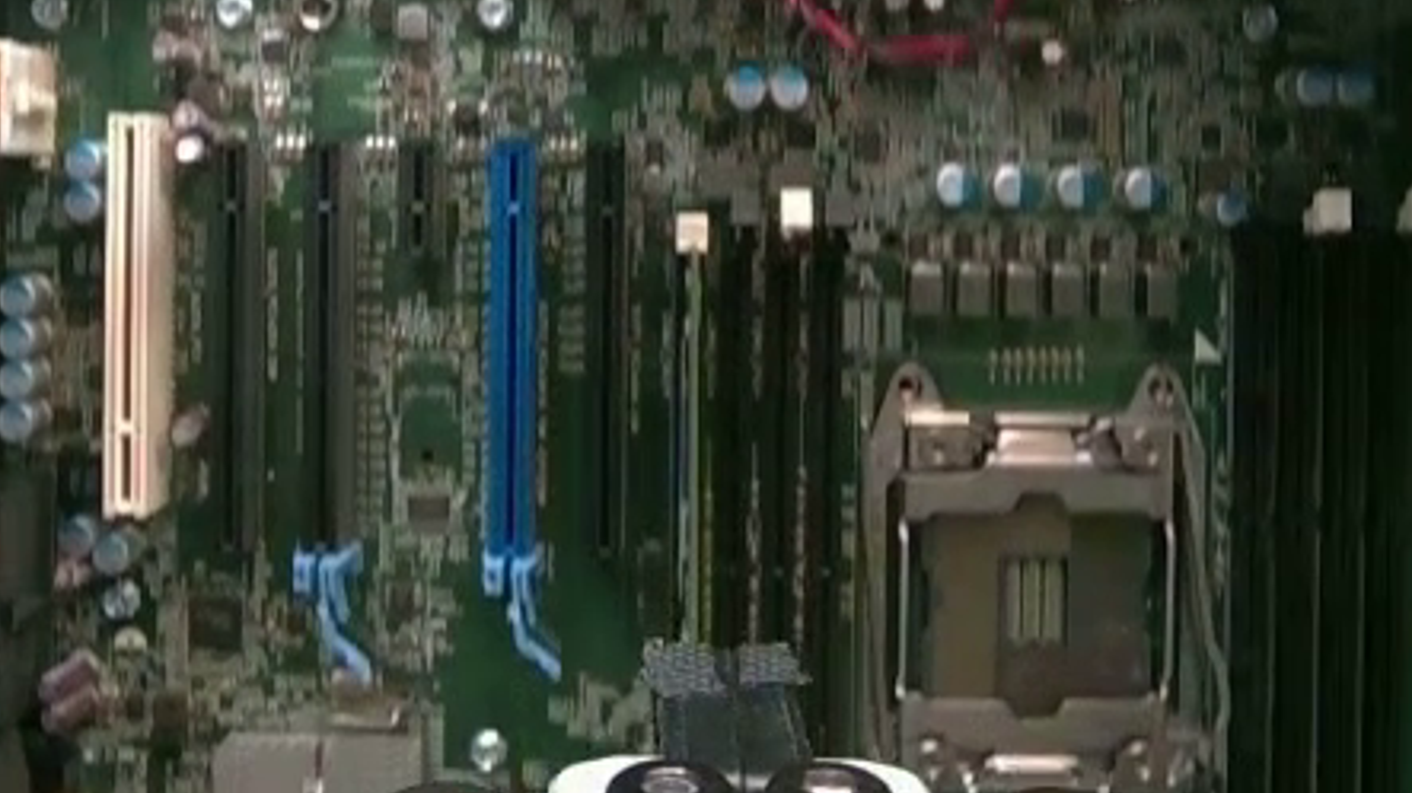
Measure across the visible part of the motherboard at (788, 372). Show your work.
Actual size ≈ 27.4 cm
Opposite edges: (5, 438), (1234, 335)
Size in the image = √((1234 − 5)² + (438 − 335)²) = 1233 px
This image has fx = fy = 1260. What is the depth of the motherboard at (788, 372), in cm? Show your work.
Depth = focal length × actual size / size in the image = 1260 × 27.4 / 1233 = 28.0 cm
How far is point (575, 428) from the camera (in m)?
0.28
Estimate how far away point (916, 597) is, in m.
0.28
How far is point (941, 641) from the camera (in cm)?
27.8
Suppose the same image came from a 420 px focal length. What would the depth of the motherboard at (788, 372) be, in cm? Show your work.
Depth = focal length × actual size / size in the image = 420 × 27.4 / 1233 = 9.3 cm
